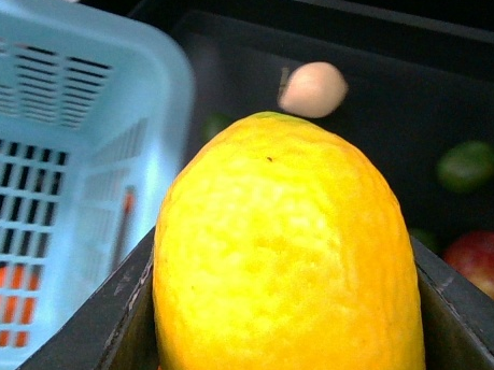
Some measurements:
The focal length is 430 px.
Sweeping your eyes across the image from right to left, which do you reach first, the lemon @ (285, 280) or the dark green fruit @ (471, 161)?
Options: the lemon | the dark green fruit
the dark green fruit
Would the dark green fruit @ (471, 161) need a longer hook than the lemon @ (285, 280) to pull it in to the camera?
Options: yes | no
yes
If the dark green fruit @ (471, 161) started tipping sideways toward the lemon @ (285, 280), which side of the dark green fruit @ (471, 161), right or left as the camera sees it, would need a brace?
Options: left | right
left
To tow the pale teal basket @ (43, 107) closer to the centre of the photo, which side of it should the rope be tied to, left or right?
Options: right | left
right
